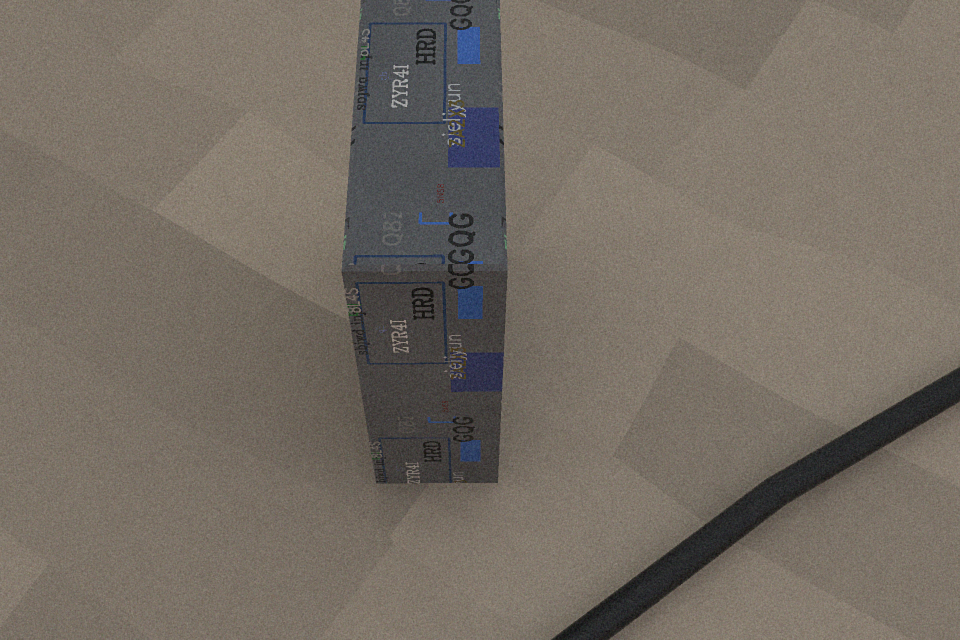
Does the camera see point (869, 86) from a shorter distance than the box @ (428, 238)? (yes/no)
No
Does point (481, 168) fall at a range of less than 9.1 centimeters from the camera? (yes/no)
No
Which is further into the scene, point (496, 482) or point (390, 247)?
Point (496, 482)
I want to know how far point (62, 370) is from the camera.
26 centimeters
depth from camera for point (101, 156)
30 centimeters
